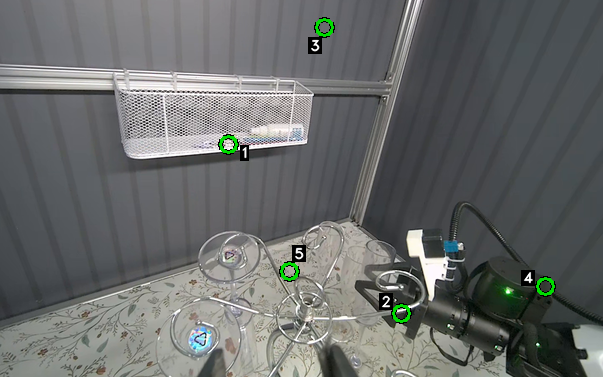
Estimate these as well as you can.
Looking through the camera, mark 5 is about eighty centimetres away.
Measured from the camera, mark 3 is seventy-three centimetres away.
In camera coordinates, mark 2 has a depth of forty-three centimetres.
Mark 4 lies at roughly thirty-nine centimetres from the camera.
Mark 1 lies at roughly fifty-six centimetres from the camera.
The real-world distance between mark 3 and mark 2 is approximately sixty-three centimetres.
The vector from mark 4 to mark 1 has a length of fifty-three centimetres.
